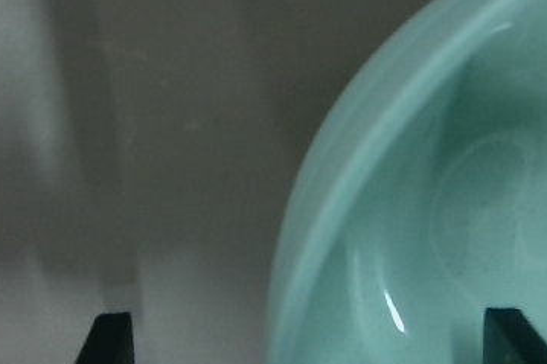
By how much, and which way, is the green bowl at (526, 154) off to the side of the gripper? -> 5.1 centimetres right
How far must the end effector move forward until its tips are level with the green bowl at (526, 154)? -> 0.7 centimetres
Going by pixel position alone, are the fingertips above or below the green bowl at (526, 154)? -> below
